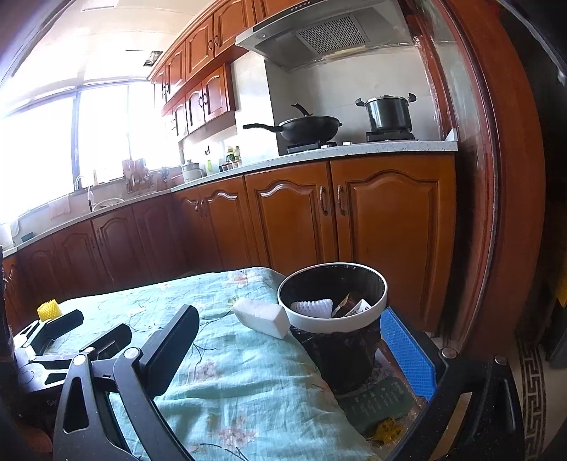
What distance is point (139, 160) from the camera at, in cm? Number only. 154.9
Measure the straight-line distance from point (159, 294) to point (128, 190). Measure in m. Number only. 1.586
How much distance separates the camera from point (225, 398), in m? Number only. 0.202
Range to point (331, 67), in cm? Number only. 103.8
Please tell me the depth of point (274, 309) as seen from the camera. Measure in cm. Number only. 28.7
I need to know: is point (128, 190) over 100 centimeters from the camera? yep
